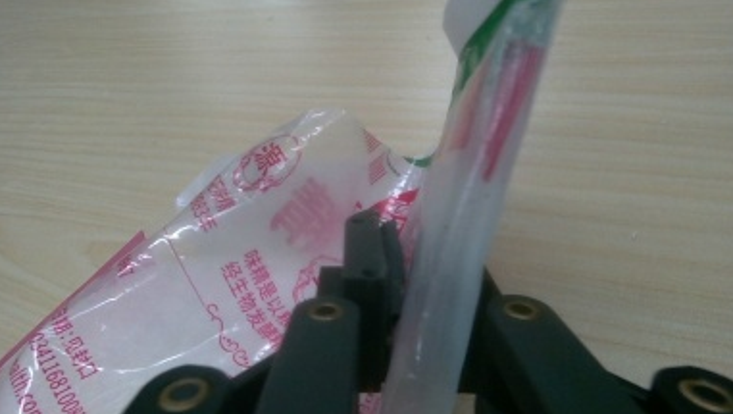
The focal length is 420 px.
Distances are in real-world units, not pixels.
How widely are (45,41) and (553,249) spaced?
1.490 ft

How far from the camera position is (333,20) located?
0.30 meters

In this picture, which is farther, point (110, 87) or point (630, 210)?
point (110, 87)

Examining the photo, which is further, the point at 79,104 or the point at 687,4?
the point at 79,104

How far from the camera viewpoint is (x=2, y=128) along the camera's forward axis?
28.4cm

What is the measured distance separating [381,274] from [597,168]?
0.14 meters

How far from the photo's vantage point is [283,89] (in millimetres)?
254

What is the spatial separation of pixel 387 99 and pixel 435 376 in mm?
179

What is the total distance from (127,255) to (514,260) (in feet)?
0.54

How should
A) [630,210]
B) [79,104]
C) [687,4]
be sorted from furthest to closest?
1. [79,104]
2. [687,4]
3. [630,210]

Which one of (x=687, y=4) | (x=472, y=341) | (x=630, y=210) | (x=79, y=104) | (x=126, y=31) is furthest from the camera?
(x=126, y=31)

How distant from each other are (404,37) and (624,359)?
217 millimetres

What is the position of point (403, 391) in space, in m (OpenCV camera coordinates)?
(0.007, 0.034, 0.076)

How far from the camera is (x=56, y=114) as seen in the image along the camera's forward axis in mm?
283

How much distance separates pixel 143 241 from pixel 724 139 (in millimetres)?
253

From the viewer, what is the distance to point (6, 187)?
23.6cm

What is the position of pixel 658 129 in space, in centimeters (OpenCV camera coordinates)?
(12.6, -3.3, 18.2)

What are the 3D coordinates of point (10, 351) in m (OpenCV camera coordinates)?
(-0.142, 0.058, 0.162)

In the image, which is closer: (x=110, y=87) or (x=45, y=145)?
(x=45, y=145)

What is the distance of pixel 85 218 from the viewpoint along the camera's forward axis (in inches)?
8.14

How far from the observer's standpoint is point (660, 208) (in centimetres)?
15.7

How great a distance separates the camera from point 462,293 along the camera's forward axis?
7.6 centimetres

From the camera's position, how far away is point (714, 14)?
0.23 m
